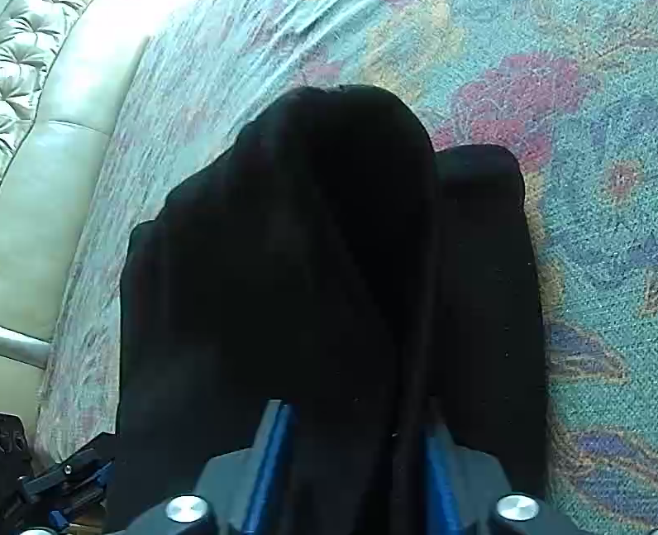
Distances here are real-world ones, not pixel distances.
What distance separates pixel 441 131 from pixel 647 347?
0.410 ft

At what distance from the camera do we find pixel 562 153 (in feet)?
0.491

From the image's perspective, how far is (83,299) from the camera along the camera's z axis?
3.155ft

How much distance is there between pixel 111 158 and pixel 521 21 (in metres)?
1.242

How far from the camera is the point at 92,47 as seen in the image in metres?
1.445

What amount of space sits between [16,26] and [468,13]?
181.4 centimetres

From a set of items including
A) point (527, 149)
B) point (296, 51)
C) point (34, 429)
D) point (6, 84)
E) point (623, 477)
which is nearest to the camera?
point (623, 477)

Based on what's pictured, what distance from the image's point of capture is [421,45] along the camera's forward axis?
0.760 ft

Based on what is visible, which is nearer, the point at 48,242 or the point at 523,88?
the point at 523,88

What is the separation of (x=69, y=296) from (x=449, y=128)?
1.167 metres

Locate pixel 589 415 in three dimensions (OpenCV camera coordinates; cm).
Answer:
(6.9, 3.9, 11.8)

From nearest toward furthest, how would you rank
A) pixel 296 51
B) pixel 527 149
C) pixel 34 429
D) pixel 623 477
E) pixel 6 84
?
pixel 623 477
pixel 527 149
pixel 296 51
pixel 34 429
pixel 6 84

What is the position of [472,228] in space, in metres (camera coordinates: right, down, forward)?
(0.043, -0.012, 0.149)

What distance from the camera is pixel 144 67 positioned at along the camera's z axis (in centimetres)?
132.8

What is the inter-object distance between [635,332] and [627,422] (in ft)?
0.077

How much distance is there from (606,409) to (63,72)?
1.721 m

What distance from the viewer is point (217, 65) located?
58.0 centimetres

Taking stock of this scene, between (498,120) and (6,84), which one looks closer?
(498,120)

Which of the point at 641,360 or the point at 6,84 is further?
the point at 6,84

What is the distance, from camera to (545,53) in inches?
6.50

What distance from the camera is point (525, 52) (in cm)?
17.4

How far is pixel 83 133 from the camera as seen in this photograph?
135.7cm

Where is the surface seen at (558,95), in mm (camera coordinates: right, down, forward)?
(78, -60, 156)
